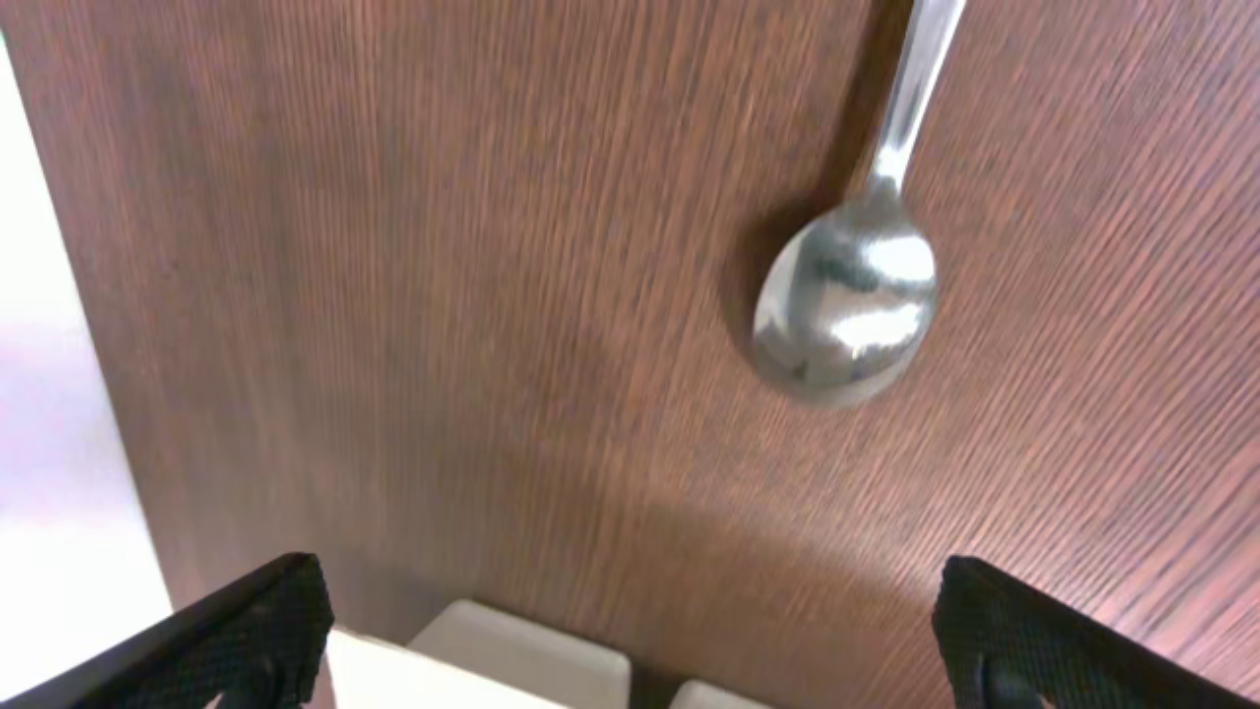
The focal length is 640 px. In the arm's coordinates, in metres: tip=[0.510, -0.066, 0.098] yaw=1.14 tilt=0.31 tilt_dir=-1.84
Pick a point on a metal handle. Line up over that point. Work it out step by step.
Metal handle: pixel (930, 60)
Spot straight below the gripper: (735, 315)
Error right in the image ≈ 0.037 m
Error up in the image ≈ 0.068 m
Image right, in the arm's axes = (cos(yaw), sin(yaw)) = (cos(1.14), sin(1.14)) = (0.418, 0.909)
Image up, in the arm's axes = (-sin(yaw), cos(yaw)) = (-0.909, 0.418)
Move = error right × image right + error up × image up = 0.037 × (0.418, 0.909) + 0.068 × (-0.909, 0.418) = (-0.046, 0.062) m
Target = tip + move = (0.510, -0.066) + (-0.046, 0.062) = (0.464, -0.004) m
Length of the move = √((-0.046)² + 0.062²) = 0.077 m
Already lined up (within 0.02 m)? 0.077 ≥ 0.02, so no
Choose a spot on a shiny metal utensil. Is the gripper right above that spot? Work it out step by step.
Shiny metal utensil: pixel (847, 304)
Spot straight below the gripper: (735, 315)
Error right in the image ≈ 0.030 m
Error up in the image ≈ 0.009 m
Image right, in the arm's axes = (cos(yaw), sin(yaw)) = (cos(1.14), sin(1.14)) = (0.418, 0.909)
Image up, in the arm's axes = (-sin(yaw), cos(yaw)) = (-0.909, 0.418)
Move = error right × image right + error up × image up = 0.030 × (0.418, 0.909) + 0.009 × (-0.909, 0.418) = (0.004, 0.031) m
Target = tip + move = (0.510, -0.066) + (0.004, 0.031) = (0.514, -0.035) m
Length of the move = √(0.004² + 0.031²) = 0.031 m
Lined up (within 0.02 m)? 0.031 ≥ 0.02, so no
